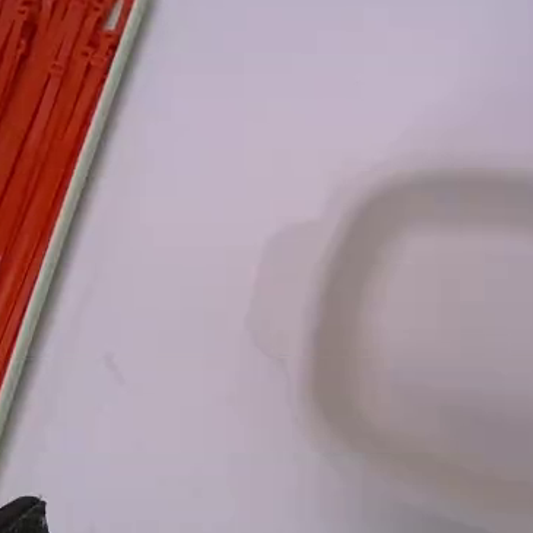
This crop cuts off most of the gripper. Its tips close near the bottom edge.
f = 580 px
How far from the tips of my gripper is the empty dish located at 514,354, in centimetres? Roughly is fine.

The fingertips are 18 centimetres from the empty dish located at 514,354.

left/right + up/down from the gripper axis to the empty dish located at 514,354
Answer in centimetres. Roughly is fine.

To line the gripper up with the empty dish located at 514,354 in its own frame, it should move 8 centimetres right and 5 centimetres down.

